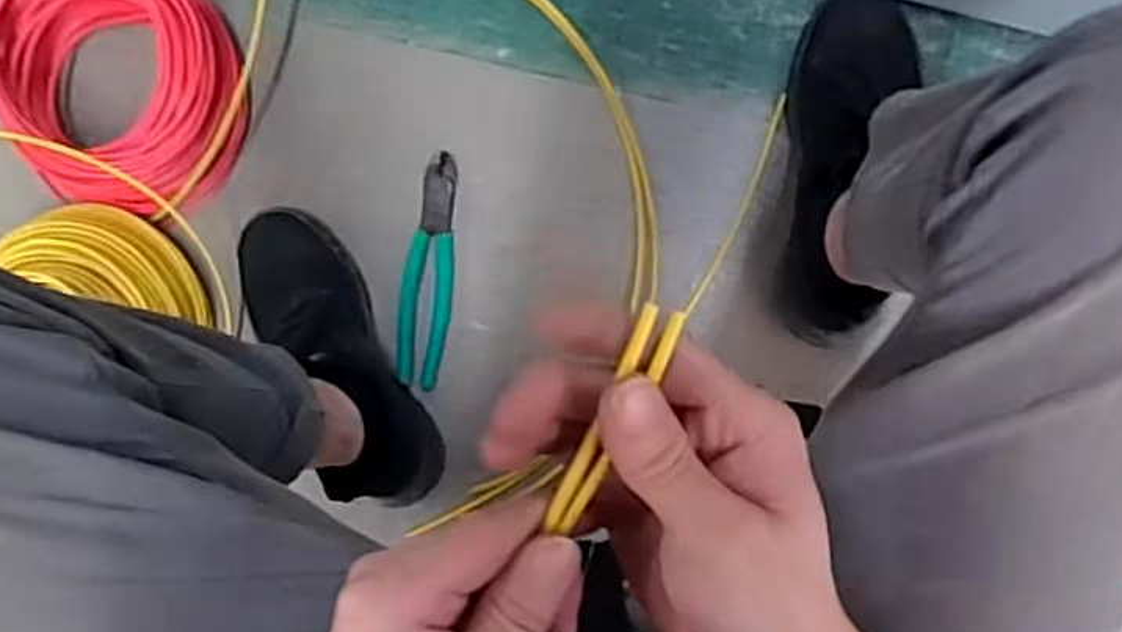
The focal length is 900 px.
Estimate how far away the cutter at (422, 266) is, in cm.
80.0
